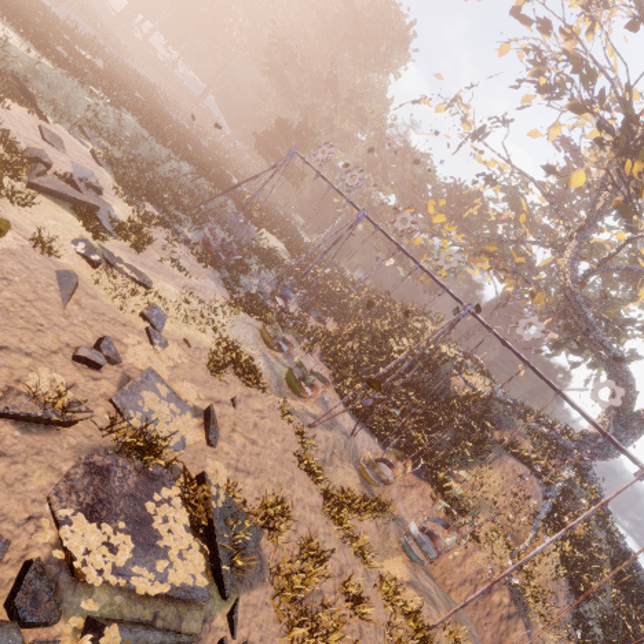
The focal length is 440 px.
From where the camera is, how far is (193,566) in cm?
624

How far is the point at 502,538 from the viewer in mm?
16363

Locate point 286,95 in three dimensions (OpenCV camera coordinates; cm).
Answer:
(-462, -2910, 5613)

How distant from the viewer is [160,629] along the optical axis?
5455 mm

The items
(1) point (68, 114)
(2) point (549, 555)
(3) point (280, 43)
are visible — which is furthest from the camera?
(3) point (280, 43)

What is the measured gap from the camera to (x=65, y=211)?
479 inches

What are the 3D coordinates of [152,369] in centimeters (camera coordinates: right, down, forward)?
(-365, 101, 927)

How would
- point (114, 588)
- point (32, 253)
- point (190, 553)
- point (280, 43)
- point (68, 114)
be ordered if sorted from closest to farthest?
point (114, 588)
point (190, 553)
point (32, 253)
point (68, 114)
point (280, 43)

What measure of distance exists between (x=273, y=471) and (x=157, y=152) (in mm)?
21627

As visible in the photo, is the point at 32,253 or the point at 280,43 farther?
the point at 280,43

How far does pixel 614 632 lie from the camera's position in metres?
18.2

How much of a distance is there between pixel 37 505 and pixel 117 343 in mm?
4430

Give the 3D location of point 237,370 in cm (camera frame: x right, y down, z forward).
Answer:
(-255, 145, 1304)

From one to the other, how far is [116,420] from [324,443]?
7.88 m

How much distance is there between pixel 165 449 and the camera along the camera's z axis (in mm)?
7955

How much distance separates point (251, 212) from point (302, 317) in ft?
32.9

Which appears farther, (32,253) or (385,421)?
(385,421)

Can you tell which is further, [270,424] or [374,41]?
[374,41]

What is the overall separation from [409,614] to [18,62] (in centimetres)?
2238

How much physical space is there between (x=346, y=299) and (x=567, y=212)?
118 ft

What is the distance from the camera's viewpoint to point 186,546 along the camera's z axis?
6424mm

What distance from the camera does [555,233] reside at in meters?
49.4

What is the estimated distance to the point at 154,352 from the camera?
1019cm
